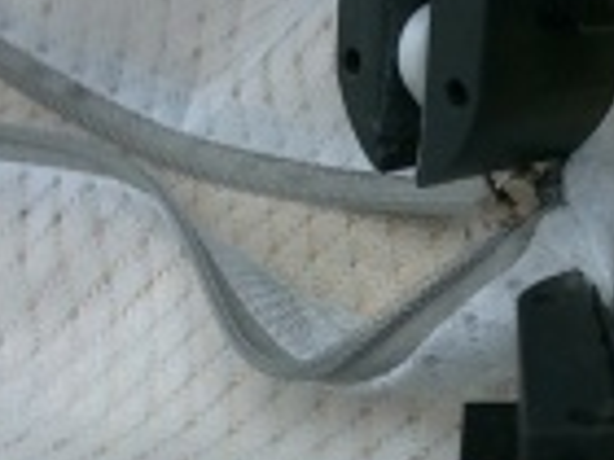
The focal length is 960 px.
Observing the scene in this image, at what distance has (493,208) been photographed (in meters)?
0.125

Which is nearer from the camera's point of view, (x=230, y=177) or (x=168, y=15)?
(x=230, y=177)

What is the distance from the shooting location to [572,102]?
100mm

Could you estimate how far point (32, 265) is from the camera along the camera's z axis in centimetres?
16.1

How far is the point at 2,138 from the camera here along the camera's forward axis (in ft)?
0.588

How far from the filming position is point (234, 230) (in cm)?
15.5

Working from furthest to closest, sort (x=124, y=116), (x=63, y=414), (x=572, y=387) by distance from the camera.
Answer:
(x=124, y=116) → (x=63, y=414) → (x=572, y=387)

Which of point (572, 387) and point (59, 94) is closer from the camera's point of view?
point (572, 387)

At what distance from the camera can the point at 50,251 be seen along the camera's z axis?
161 mm

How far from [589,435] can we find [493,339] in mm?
41

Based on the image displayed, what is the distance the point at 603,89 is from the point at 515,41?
0.043 ft

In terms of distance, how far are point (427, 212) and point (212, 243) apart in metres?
0.035

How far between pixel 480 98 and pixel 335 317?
1.74 inches

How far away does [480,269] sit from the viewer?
0.387 ft

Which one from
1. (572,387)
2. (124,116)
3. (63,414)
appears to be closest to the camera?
(572,387)

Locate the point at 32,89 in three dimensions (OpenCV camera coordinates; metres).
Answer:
(-0.046, -0.024, 0.185)

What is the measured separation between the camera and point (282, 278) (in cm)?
14.7

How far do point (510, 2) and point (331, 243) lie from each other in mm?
62

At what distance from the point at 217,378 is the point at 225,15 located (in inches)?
2.97

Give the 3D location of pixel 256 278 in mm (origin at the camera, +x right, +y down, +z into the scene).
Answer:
(-7, 7, 147)

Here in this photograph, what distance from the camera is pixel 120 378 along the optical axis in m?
0.145

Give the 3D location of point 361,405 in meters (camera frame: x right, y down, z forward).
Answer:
(0.007, 0.021, 0.116)
